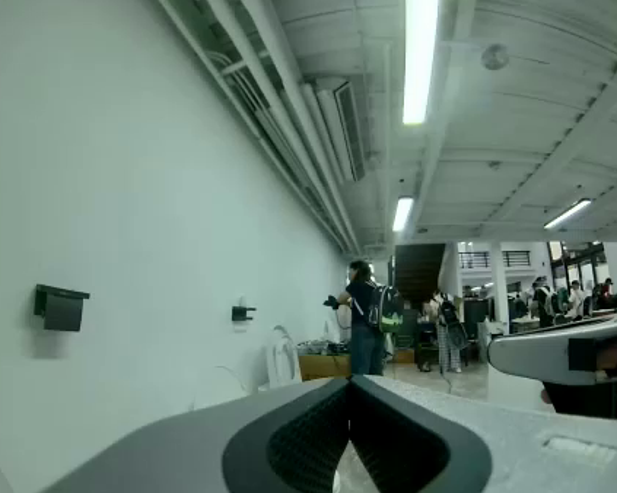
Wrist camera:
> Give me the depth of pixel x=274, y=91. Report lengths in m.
Maybe 1.474 m.
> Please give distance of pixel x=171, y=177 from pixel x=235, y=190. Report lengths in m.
About 0.591 m.
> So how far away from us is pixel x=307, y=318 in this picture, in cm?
About 290.8 cm from the camera.
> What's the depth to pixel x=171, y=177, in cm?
About 114.0 cm from the camera.
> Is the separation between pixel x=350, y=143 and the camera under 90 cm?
no
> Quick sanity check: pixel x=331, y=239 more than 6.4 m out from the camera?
no
